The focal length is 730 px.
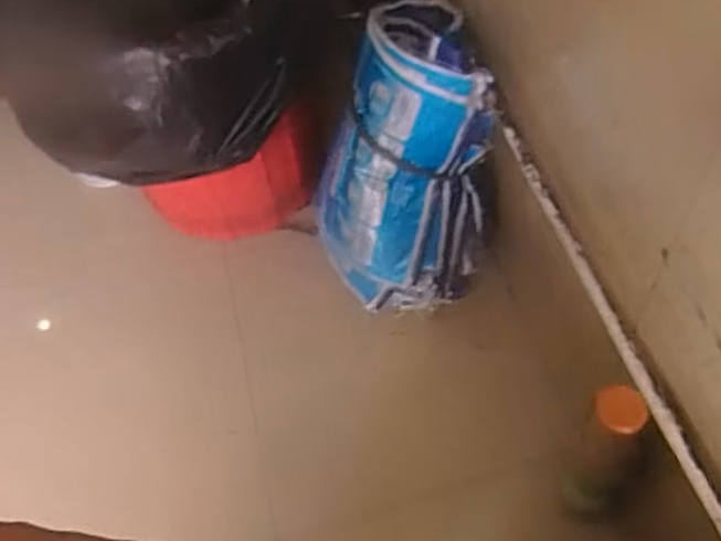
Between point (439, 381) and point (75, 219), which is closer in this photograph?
point (439, 381)

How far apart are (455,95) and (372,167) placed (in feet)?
0.623

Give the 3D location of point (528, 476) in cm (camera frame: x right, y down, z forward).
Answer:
(27.6, 33.6, 120.0)

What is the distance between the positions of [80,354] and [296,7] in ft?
2.683

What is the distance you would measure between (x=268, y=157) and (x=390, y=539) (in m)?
0.705

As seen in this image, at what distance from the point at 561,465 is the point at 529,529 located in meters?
0.113

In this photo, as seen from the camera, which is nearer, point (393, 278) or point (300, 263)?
point (393, 278)

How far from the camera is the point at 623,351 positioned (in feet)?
2.838

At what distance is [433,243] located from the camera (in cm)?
124.0

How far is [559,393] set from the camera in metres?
1.262

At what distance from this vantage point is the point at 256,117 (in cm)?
123.2

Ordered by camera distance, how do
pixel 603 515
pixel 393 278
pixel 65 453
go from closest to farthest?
pixel 603 515, pixel 393 278, pixel 65 453

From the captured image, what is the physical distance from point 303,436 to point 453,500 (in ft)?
1.043

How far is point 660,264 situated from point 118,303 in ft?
3.577

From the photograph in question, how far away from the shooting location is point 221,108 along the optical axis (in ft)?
3.825

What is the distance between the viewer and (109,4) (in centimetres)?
135.1

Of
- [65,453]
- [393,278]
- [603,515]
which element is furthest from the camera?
[65,453]

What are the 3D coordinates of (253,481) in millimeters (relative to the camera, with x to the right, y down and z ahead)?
(-193, 383, 1369)

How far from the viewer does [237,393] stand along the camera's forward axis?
1456mm

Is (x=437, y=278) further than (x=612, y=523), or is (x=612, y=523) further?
(x=437, y=278)

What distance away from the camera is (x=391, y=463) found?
52.15 inches

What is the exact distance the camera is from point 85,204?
1.523m

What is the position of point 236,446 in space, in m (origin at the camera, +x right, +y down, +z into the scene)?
(-0.228, 0.326, 1.399)
